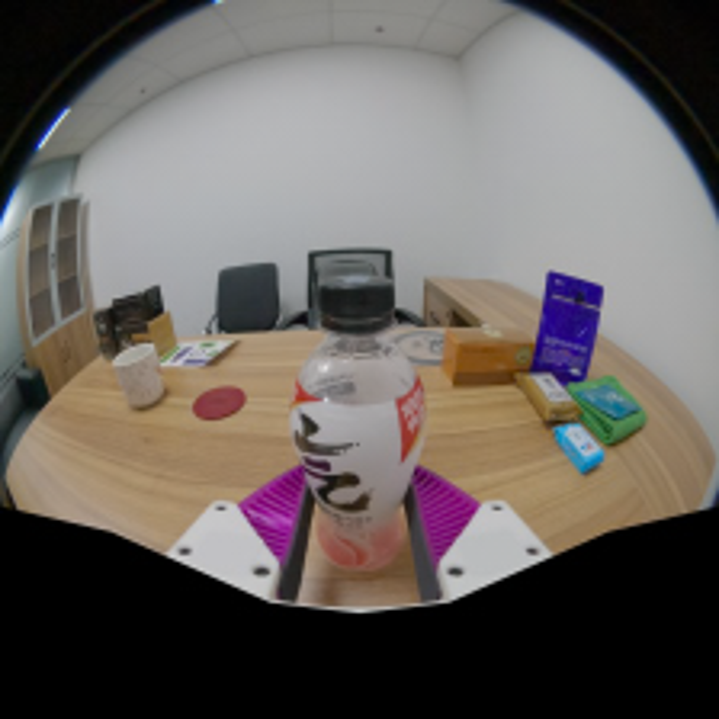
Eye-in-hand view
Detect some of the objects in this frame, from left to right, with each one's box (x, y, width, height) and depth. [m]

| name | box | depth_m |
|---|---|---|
| white patterned mug | [112, 343, 52, 65] | 0.341 |
| black box | [112, 286, 52, 41] | 0.484 |
| wooden box | [132, 311, 45, 45] | 0.537 |
| white paper booklet | [160, 340, 74, 26] | 0.561 |
| red round coaster | [193, 385, 54, 35] | 0.394 |
| black office chair | [205, 263, 77, 71] | 1.450 |
| black office chair | [279, 247, 145, 84] | 1.224 |
| wooden cabinet | [424, 279, 57, 48] | 1.153 |
| brown snack package | [443, 324, 93, 61] | 0.409 |
| brown snack package | [517, 372, 64, 48] | 0.348 |
| purple pouch | [530, 273, 73, 112] | 0.399 |
| blue small packet | [552, 424, 51, 51] | 0.259 |

